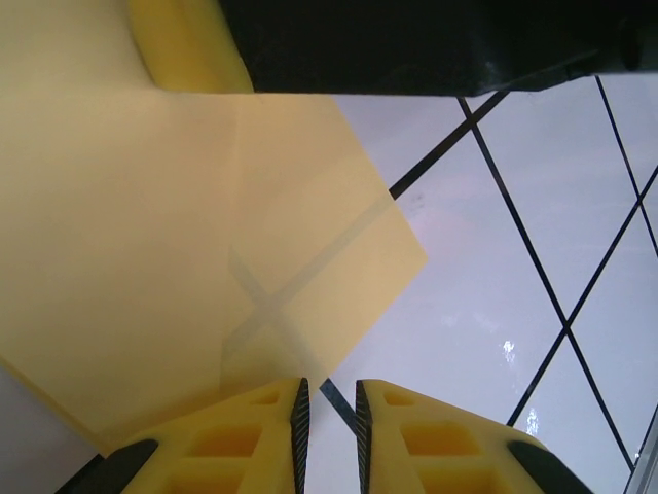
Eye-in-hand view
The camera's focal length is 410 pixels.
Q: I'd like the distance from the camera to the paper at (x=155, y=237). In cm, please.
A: Its depth is about 8.7 centimeters.
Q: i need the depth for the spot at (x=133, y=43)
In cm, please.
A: Maybe 8.5 centimeters.
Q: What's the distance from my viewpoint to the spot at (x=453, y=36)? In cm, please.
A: 4.8 centimeters.
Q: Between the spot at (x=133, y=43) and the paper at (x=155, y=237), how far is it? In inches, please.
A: Roughly 1.6 inches.
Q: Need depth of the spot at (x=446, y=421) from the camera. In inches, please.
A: Looks like 2.7 inches.
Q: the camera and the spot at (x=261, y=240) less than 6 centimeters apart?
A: No.
